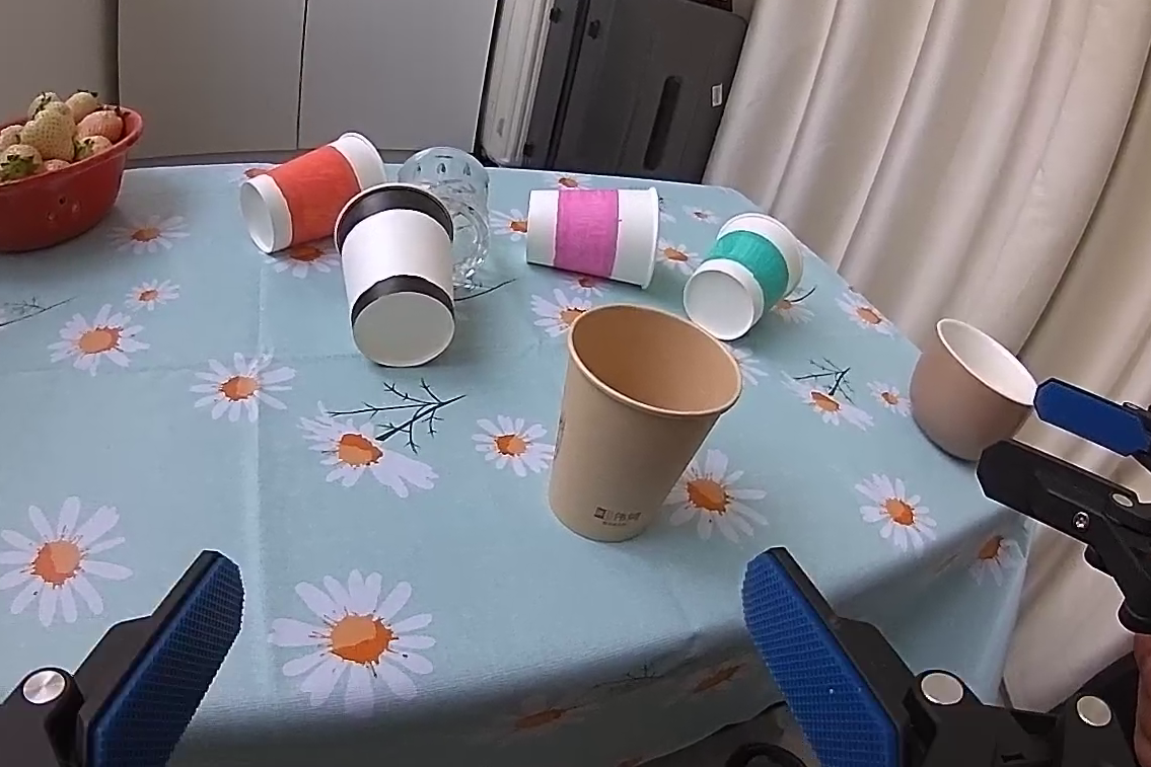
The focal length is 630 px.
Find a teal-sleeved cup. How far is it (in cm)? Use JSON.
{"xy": [749, 270], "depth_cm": 40.2}
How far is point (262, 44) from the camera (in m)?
1.369
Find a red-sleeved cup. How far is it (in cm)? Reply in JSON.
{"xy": [288, 206], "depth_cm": 39.3}
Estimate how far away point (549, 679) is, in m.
0.220
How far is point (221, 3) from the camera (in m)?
1.260
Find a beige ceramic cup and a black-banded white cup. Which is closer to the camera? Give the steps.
Beige ceramic cup: pixel (603, 466), depth ≈ 24.2 cm
Black-banded white cup: pixel (394, 233), depth ≈ 33.7 cm
Compare the depths: 24.2 < 33.7
Closer to the camera: beige ceramic cup
